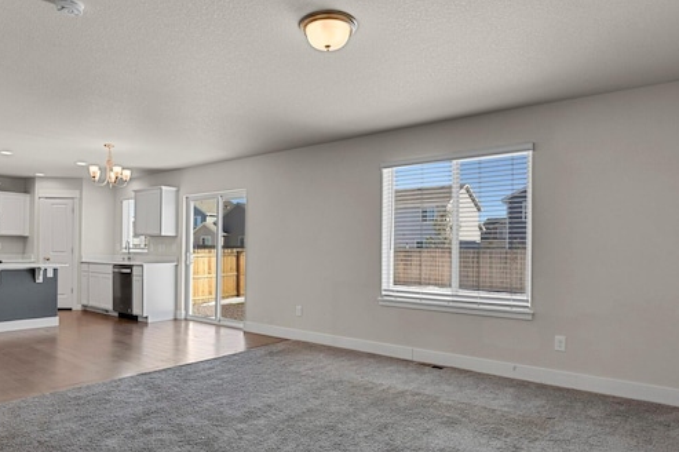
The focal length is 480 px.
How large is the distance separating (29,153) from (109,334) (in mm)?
2690

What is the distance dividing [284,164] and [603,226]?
372cm

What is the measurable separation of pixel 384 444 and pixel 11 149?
5.99m

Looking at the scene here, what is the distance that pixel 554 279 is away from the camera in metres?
4.29

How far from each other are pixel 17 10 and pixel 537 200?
4069 millimetres

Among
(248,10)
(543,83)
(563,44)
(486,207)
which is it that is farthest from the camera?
(486,207)

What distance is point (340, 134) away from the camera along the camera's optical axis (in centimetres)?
547

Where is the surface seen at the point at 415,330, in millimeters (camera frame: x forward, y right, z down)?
(5038, 776, 1085)

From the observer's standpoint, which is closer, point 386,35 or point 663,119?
point 386,35

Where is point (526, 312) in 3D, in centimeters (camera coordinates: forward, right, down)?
(437, 164, 77)

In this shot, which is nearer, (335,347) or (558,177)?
(558,177)

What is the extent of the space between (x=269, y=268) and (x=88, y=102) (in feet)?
10.1

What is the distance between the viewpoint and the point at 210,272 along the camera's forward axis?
24.3 ft

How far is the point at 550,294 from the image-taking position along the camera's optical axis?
4298mm

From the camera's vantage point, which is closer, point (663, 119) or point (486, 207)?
point (663, 119)

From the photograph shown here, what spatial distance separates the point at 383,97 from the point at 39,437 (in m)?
3.52

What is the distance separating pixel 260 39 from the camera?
2986mm

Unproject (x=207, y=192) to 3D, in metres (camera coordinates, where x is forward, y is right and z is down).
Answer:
(7.32, -2.05, -0.52)

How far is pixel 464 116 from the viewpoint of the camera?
4.79 m

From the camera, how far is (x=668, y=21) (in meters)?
2.89

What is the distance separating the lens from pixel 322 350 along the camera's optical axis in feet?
17.5

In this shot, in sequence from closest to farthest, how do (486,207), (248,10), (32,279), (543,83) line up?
(248,10) < (543,83) < (486,207) < (32,279)

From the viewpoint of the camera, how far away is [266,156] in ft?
21.5
